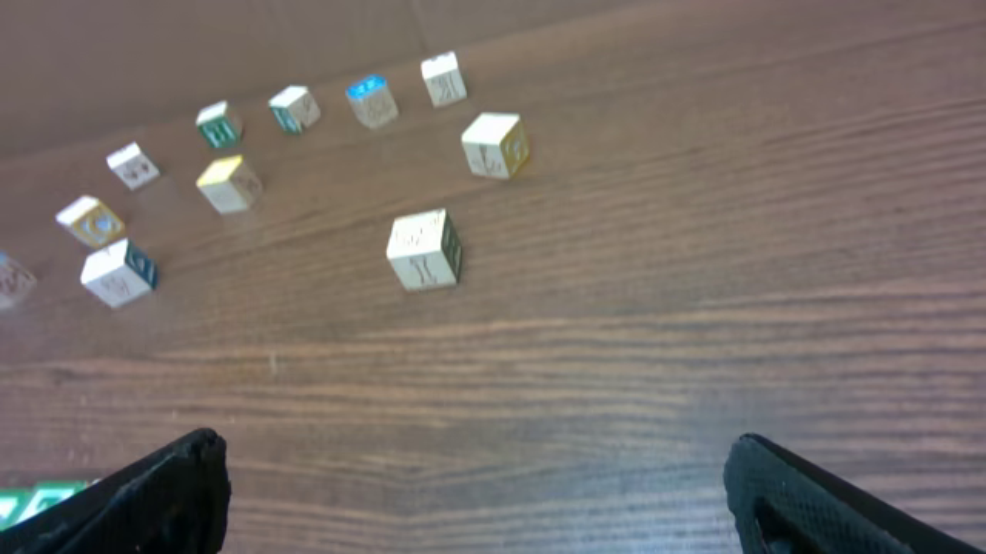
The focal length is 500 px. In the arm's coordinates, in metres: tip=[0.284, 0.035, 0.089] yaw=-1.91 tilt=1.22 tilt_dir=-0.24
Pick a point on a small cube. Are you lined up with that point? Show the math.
Small cube: at (422, 246)
Where the gripper would land, going straight down: below the image
Offset right in the image ≈ -0.055 m
Offset up in the image ≈ 0.148 m
Image right, in the arm's axes = (cos(yaw), sin(yaw)) = (cos(-1.91), sin(-1.91)) = (-0.333, -0.943)
Image up, in the arm's axes = (-sin(yaw), cos(yaw)) = (0.943, -0.333)
Move = offset right * image right + offset up * image up = -0.055 * (-0.333, -0.943) + 0.148 * (0.943, -0.333) = (0.158, 0.003) m
Goal = tip + move = (0.284, 0.035) + (0.158, 0.003) = (0.442, 0.038) m
Length of the move = sqrt(0.158^2 + 0.003^2) = 0.158 m
Lined up (within 0.02 m)? 0.158 >= 0.02, so no
